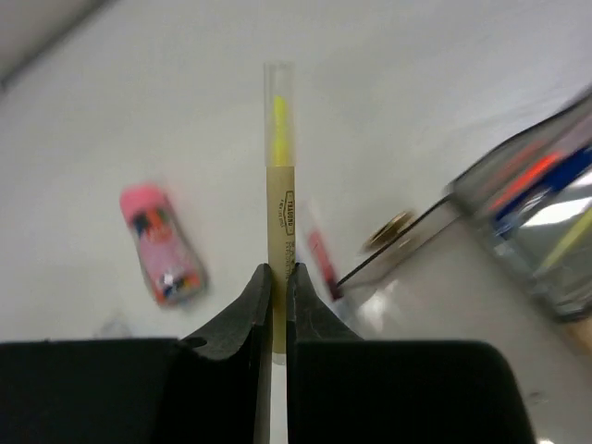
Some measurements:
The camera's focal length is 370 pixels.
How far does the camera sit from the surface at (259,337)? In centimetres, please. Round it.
It's roughly 8 centimetres from the lens.

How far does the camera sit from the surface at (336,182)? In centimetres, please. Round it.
Close to 28 centimetres.

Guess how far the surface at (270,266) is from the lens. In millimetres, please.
Close to 132 millimetres.

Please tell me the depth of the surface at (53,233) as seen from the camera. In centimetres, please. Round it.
I'd say 48 centimetres.

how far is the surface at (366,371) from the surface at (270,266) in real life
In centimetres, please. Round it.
I get 10 centimetres.

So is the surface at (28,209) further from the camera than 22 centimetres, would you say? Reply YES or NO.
YES

